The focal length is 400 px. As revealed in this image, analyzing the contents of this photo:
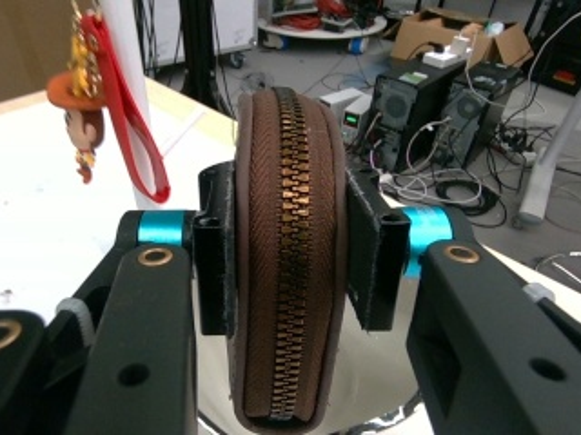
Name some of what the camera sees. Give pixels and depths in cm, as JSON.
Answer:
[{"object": "brown zippered pouch", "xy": [287, 245], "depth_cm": 9.3}]

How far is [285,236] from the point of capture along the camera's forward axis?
0.303 feet

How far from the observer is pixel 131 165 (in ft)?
0.739

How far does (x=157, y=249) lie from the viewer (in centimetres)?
7.5

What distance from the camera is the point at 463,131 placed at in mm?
1504

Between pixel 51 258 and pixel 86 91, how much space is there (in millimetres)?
147

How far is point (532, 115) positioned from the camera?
1.931 m

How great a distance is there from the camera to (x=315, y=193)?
0.311 ft

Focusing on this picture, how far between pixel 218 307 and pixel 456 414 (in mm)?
49

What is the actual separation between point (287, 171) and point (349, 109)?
1.713 metres

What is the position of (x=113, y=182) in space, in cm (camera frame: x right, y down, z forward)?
(-17.4, -3.5, 37.2)

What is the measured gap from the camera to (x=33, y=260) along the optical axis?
0.287m

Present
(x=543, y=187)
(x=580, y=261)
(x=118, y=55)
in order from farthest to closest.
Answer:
(x=543, y=187) > (x=580, y=261) > (x=118, y=55)

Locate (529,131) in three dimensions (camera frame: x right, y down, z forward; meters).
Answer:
(0.986, -0.359, 1.731)

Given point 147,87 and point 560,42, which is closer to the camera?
point 147,87

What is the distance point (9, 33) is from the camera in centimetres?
145.0

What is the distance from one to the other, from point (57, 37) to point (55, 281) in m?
1.712

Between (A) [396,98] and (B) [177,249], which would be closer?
(B) [177,249]
